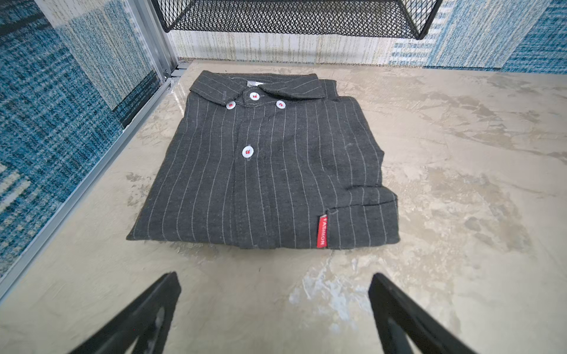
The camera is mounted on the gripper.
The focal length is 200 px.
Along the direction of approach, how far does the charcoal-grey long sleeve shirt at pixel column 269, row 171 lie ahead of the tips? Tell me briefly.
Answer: About 93mm.
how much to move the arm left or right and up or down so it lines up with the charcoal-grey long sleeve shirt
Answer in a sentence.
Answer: I'd say 1mm left and 10mm up.
